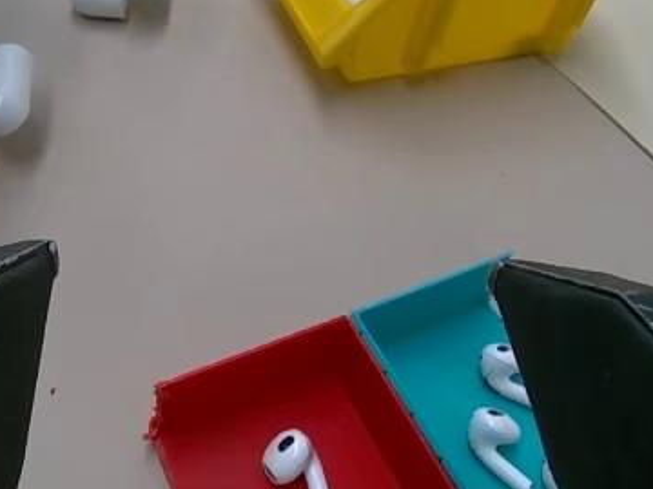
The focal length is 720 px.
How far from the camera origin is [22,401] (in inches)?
3.18

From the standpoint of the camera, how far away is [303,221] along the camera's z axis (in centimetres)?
30.5

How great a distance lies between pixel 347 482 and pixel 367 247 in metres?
0.102

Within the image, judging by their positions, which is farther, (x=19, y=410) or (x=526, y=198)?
(x=526, y=198)

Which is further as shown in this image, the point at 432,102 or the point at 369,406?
the point at 432,102

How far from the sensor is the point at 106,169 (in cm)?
30.3

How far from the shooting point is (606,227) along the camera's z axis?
337 mm

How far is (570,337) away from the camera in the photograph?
3.44 inches

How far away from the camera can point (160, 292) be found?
268 millimetres

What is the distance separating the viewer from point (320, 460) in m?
0.236

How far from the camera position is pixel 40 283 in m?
0.090

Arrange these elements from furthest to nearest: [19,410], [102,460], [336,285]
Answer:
1. [336,285]
2. [102,460]
3. [19,410]

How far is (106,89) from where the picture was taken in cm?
33.4

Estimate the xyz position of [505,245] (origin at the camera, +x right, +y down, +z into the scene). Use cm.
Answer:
(7.5, 0.0, 31.8)

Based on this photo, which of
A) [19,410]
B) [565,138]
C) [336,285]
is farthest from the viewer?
[565,138]

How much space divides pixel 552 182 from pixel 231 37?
0.178 metres

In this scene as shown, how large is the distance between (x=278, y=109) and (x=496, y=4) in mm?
122

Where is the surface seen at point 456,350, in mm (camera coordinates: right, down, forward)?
(48, 39, 276)

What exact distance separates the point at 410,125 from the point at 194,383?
18.7 cm

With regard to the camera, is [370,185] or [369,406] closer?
[369,406]

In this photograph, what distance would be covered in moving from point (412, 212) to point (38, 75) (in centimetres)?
19.0

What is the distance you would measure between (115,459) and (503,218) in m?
0.196

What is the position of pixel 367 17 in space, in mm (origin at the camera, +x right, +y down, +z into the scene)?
(18, -104, 330)
